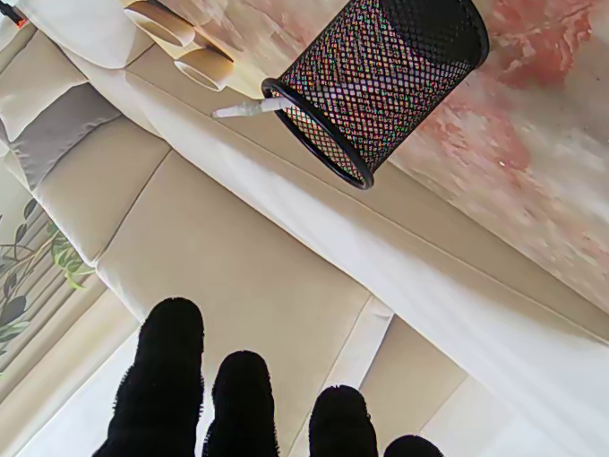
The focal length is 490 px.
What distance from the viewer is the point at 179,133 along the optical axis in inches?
29.03

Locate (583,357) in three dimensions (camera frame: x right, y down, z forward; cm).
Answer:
(25.2, 12.0, 48.8)

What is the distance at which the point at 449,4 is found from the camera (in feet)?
0.938

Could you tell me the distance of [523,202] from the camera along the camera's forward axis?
1.444 feet

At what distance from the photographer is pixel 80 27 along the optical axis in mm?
911

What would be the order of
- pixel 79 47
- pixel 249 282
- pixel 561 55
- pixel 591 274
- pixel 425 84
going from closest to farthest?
pixel 561 55
pixel 425 84
pixel 591 274
pixel 249 282
pixel 79 47

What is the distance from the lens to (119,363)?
60.4 cm

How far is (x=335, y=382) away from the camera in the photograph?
1.703 ft

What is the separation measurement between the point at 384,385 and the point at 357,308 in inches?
3.50

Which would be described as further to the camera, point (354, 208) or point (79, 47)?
point (79, 47)

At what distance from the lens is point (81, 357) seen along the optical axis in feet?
2.038

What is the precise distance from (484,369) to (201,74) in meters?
0.583

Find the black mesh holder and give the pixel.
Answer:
[381, 69]

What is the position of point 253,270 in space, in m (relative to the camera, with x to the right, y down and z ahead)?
(-0.066, 0.053, 0.612)

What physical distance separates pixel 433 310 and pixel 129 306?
1.246 feet

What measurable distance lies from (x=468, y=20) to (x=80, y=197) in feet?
2.083

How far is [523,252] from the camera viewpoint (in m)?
0.537

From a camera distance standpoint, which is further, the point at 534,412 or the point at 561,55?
the point at 534,412
